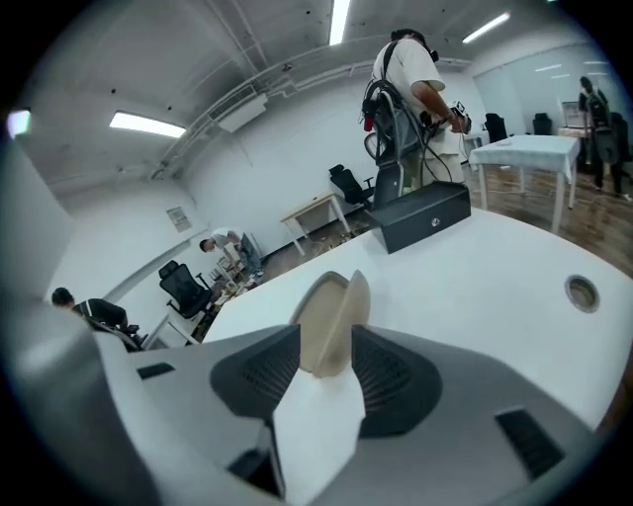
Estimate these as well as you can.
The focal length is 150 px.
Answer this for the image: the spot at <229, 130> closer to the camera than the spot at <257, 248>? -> Yep.
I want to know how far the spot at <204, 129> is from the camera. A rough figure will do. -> 6 feet.
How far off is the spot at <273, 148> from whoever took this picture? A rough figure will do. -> 9 feet.
